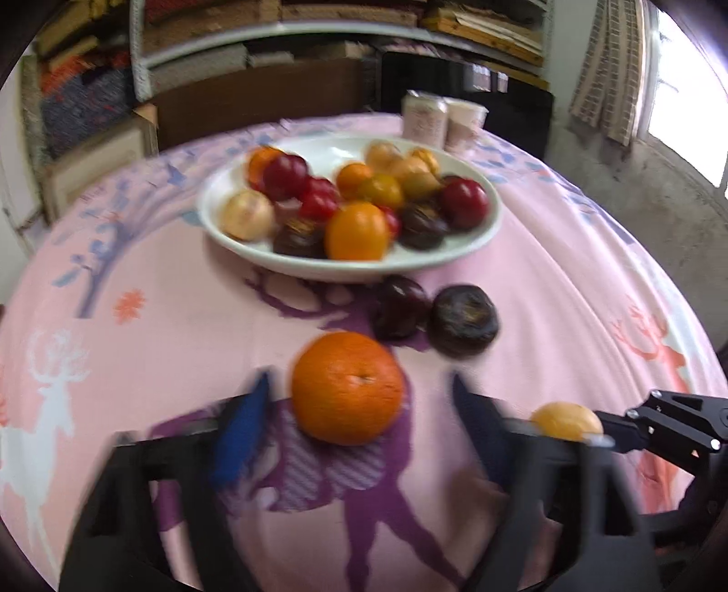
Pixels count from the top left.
**Rebuilding this photo as paper cutout layers, should the paper cup be placed in front of the orange at (348, 387)? Format: JSON**
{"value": "no"}

**Assuming the lens faces south, is the paper cup east or west of the orange at (348, 387)? Format: JSON**
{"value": "west"}

**If crop_x is updated from the orange at (348, 387)'s center x to the dark purple fruit at (464, 326)'s center x, does the crop move toward the left or right? Format: JSON**
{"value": "right"}

**Suppose the photo is turned upside down. Does the yellow fruit at (567, 421) end up nearer the bottom than the paper cup? Format: JSON**
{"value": "no"}

**Sliding a ruler held flat across the picture from its top edge downward, which of the yellow fruit at (567, 421) or the dark red plum does the ruler reach first? Format: JSON**
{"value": "the dark red plum"}

**Suppose a laser rangefinder on the camera measures both. Which reflection returns sooner, the yellow fruit at (567, 421) or the paper cup? Format: JSON**
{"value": "the yellow fruit"}

